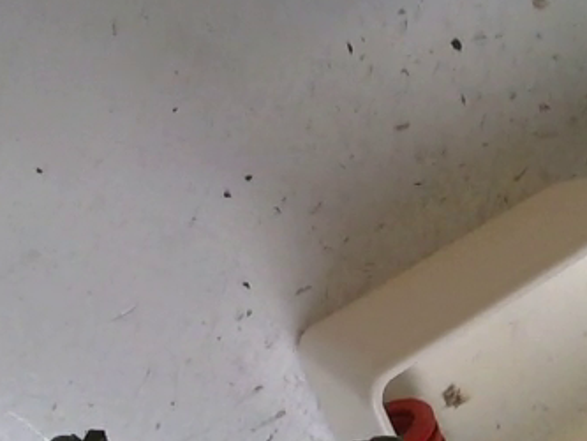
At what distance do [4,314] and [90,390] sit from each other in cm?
3.8

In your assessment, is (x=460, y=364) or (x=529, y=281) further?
(x=460, y=364)

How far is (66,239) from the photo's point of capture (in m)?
0.216

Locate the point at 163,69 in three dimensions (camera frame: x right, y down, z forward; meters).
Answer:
(-0.043, -0.049, 0.223)

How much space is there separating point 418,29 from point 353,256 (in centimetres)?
8.7

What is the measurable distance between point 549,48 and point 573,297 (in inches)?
3.91

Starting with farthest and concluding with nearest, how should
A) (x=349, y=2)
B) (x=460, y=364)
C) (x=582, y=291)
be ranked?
(x=582, y=291) → (x=460, y=364) → (x=349, y=2)

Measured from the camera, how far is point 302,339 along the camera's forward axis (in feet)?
0.806

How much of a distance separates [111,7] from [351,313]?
0.423 feet

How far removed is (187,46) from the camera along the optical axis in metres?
0.226

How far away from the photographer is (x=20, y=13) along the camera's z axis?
0.208m

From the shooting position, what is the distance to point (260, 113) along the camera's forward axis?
0.236 m

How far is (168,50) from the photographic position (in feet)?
0.733

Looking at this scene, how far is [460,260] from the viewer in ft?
0.785

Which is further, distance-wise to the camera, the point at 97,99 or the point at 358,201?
the point at 358,201

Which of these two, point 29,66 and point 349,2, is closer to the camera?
point 29,66

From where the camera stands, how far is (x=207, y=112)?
0.752 ft

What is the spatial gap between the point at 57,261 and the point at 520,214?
6.49 inches

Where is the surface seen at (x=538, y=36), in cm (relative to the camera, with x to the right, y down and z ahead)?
(9.5, -7.2, 27.8)

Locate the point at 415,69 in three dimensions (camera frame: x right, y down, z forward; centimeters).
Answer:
(4.4, -5.5, 25.8)

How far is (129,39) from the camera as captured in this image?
0.719 feet

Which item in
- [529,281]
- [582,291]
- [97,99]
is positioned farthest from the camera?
[582,291]

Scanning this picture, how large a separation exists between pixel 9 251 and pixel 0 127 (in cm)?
3.9
